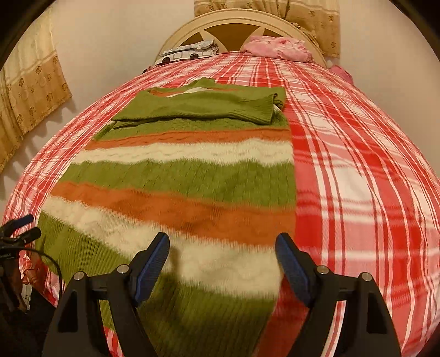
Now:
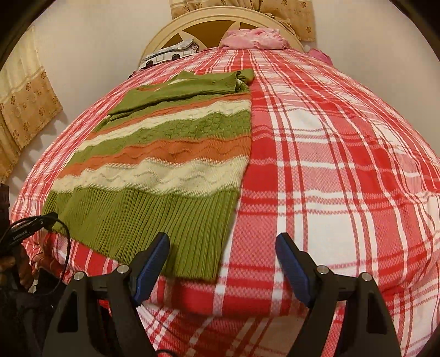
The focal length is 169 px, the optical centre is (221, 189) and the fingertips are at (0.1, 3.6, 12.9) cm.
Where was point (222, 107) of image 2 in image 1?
[258, 151]
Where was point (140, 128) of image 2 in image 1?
[147, 158]
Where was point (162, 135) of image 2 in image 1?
[175, 183]
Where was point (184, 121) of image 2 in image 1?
[207, 165]
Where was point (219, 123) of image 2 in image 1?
[256, 181]
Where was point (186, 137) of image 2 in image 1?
[209, 195]
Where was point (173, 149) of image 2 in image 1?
[192, 212]
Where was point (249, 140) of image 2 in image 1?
[294, 217]
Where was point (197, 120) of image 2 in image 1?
[224, 167]
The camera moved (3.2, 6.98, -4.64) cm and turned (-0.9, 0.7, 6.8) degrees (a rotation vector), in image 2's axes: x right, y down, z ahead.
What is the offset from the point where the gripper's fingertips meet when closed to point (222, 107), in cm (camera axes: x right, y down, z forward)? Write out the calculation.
Match in image 1: (258, 151)
Lens distortion: too large to triangulate
Depth ≈ 22.3 cm
Right of the camera ≈ 0.0 cm
Down from the camera ≈ -11.8 cm
Offset = (right, down, depth) − fingertips = (0.0, -11.8, 22.3) − (0.1, 3.6, 12.9) = (-0.1, -15.4, 9.4) cm
Between the fingers? no
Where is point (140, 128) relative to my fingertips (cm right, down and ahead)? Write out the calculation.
Match in image 1: (147, 158)
Lens distortion: too large to triangulate
Depth ≈ 24.8 cm
Right of the camera ≈ -13.6 cm
Down from the camera ≈ -10.4 cm
Offset = (right, down, depth) − fingertips = (-13.6, -10.4, 24.8) − (0.1, 3.6, 12.9) = (-13.7, -14.0, 11.9) cm
Between the fingers? no
